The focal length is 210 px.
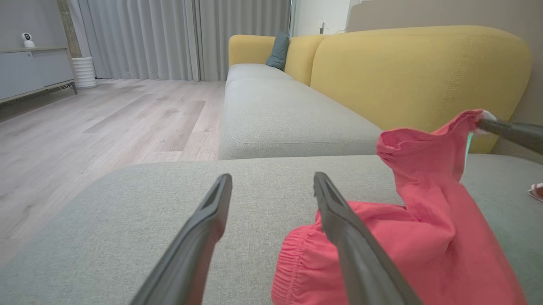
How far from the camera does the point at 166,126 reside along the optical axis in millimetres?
1555

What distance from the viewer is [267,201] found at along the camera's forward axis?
29.7 cm

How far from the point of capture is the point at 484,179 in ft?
1.24

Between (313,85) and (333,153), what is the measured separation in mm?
1047

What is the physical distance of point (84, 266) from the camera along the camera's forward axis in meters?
0.21

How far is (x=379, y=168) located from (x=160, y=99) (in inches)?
95.14

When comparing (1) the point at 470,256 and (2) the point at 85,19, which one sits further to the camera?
(2) the point at 85,19

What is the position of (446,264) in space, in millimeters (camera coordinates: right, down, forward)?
(147, 87, 168)

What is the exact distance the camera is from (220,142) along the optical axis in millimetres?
672

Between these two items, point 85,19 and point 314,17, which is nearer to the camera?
point 314,17

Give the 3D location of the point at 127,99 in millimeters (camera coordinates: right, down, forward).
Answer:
(-1524, -660, 2154)

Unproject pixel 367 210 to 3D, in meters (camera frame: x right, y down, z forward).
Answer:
(0.084, 0.043, 0.182)

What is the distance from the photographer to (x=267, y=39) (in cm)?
248.3

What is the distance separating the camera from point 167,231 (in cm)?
24.6

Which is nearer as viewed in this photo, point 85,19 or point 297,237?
point 297,237

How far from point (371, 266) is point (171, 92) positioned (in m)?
2.94

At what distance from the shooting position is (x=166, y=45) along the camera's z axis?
3116mm

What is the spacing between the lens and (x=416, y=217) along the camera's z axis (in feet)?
0.64

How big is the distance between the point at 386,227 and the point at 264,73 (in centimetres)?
182.5

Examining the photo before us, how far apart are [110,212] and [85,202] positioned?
0.06 meters

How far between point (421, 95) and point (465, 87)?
0.10 metres

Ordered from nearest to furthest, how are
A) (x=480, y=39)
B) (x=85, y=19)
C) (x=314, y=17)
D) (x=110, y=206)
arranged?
(x=110, y=206), (x=480, y=39), (x=314, y=17), (x=85, y=19)

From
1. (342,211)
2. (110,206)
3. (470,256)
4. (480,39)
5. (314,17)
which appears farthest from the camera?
(314,17)
